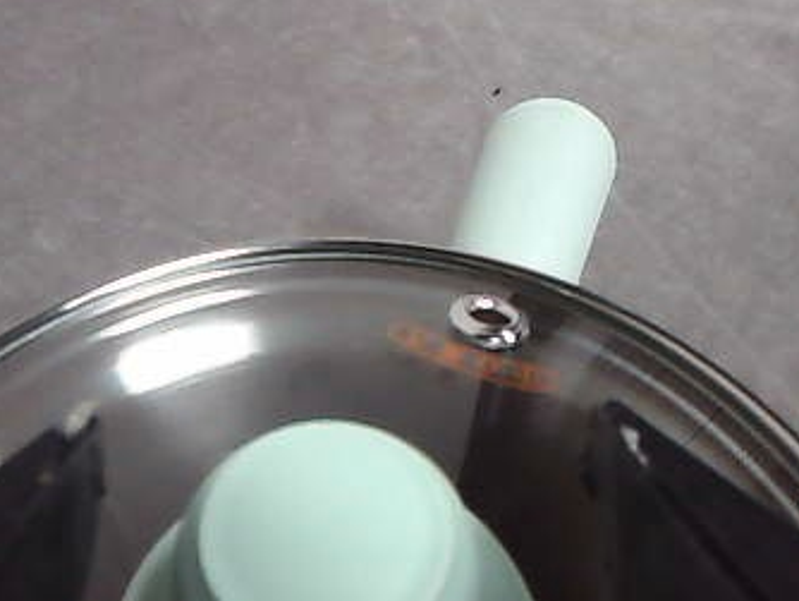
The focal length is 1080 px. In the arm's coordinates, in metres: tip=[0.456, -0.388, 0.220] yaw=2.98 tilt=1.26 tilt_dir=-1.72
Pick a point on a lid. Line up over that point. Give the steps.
Lid: pixel (486, 360)
Where the gripper would land: (357, 442)
Gap right in the picture ~ 0.020 m
Gap up in the picture ~ 0.050 m
Picture right, in the arm's axes = (cos(yaw), sin(yaw)) = (cos(2.98), sin(2.98)) = (-0.987, 0.161)
Picture up, in the arm's axes = (-sin(yaw), cos(yaw)) = (-0.161, -0.987)
Move = gap right * picture right + gap up * picture up = 0.020 * (-0.987, 0.161) + 0.050 * (-0.161, -0.987) = (-0.028, -0.046) m
New position = tip + move = (0.456, -0.388) + (-0.028, -0.046) = (0.428, -0.434) m
Distance to move = sqrt((-0.028)**2 + (-0.046)**2) = 0.054 m
Already lined up (within 0.02 m)? 0.054 >= 0.02, so no
